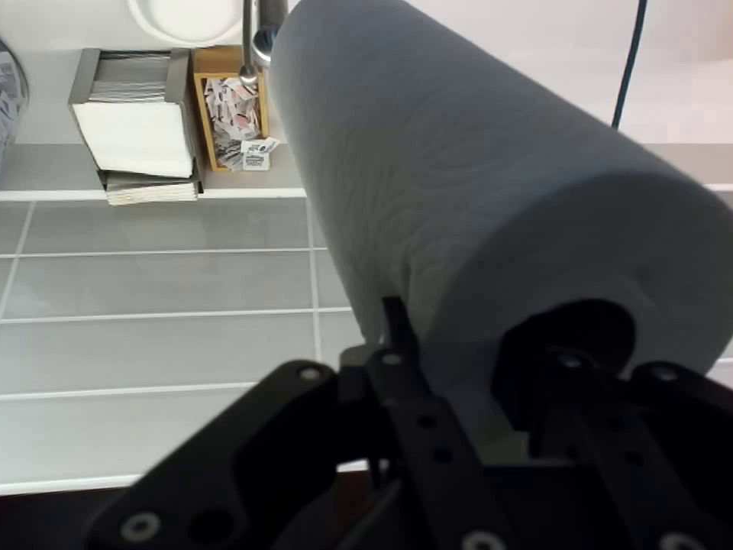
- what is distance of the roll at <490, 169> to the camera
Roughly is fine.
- approximately 13cm
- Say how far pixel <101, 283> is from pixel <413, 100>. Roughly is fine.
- approximately 68cm
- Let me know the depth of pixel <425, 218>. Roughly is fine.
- approximately 14cm
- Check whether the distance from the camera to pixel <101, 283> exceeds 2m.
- no
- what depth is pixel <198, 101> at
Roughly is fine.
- approximately 77cm
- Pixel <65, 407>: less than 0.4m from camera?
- no
